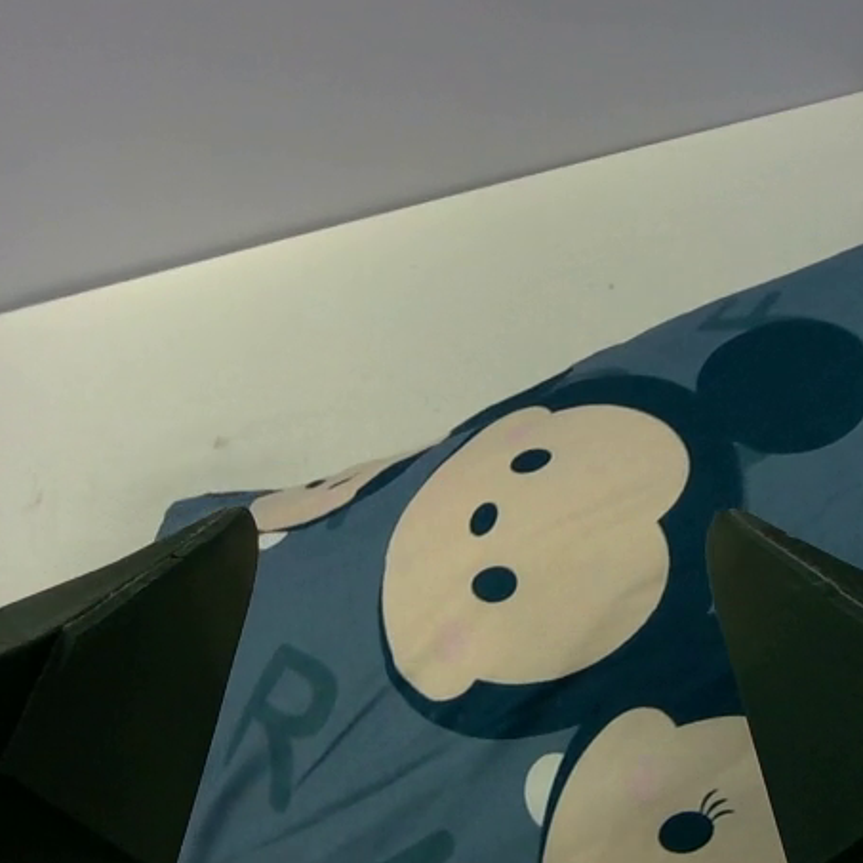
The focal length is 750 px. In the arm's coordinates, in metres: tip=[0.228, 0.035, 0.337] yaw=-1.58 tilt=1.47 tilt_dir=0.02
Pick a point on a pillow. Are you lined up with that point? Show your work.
Pillow: at (839, 376)
Where the gripper would land, going straight down: (660, 791)
Gap right in the picture ≈ 0.109 m
Gap up in the picture ≈ 0.116 m
Picture right, in the arm's axes = (cos(yaw), sin(yaw)) = (cos(-1.58), sin(-1.58)) = (-0.009, -1.000)
Picture up, in the arm's axes = (-sin(yaw), cos(yaw)) = (1.000, -0.009)
Move = gap right * picture right + gap up * picture up = 0.109 * (-0.009, -1.000) + 0.116 * (1.000, -0.009) = (0.115, -0.110) m
New position = tip + move = (0.228, 0.035) + (0.115, -0.110) = (0.343, -0.075) m
Distance to move = sqrt(0.115^2 + (-0.110)^2) = 0.159 m
Lined up (within 0.02 m)? 0.159 >= 0.02, so no
